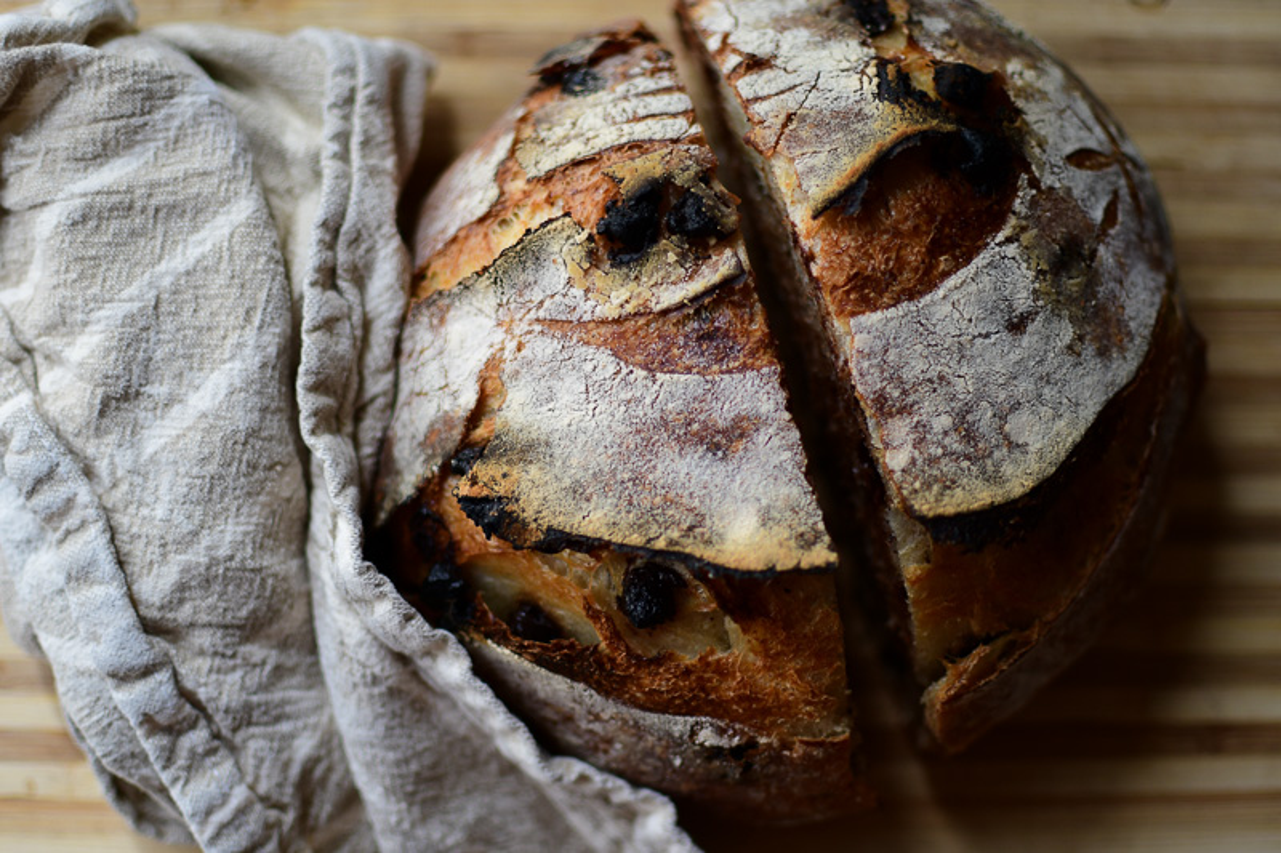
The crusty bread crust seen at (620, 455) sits 328 millimeters from the camera.
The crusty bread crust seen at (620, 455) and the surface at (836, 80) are 110 millimeters apart.
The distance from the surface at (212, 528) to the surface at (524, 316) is 103 millimeters.
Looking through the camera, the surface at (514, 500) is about 335 millimeters away.
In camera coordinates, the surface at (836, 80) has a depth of 343 millimeters.
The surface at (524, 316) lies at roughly 343 millimeters from the camera.
